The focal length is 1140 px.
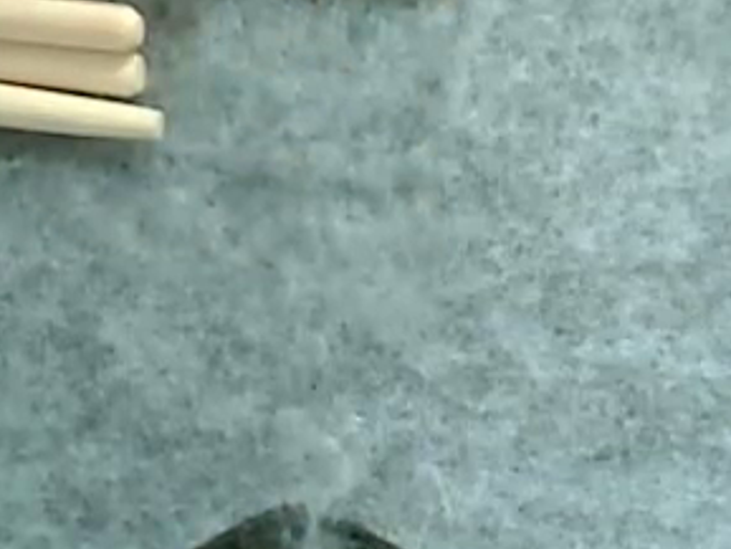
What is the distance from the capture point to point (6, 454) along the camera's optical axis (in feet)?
0.465

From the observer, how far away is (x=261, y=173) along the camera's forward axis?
14.6cm

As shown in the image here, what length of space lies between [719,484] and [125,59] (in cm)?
9.0

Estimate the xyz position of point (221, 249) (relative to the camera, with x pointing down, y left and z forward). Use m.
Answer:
(-0.003, 0.018, 0.145)

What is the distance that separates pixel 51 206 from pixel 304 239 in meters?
0.033

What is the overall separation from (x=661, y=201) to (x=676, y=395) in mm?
24

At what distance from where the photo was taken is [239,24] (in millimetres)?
151

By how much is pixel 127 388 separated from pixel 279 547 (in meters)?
0.032

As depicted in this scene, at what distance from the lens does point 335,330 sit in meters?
0.142

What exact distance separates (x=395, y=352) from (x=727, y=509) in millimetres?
44

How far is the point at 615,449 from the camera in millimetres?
137

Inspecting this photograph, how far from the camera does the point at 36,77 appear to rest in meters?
0.147

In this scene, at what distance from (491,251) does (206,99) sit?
0.042 metres

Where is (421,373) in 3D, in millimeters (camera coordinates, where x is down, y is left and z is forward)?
(12, -7, 140)

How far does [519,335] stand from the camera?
140 mm

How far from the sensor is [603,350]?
0.139 meters

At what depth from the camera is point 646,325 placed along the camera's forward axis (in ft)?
0.457

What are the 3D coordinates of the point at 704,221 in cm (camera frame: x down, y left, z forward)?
(-0.7, -4.2, 14.1)
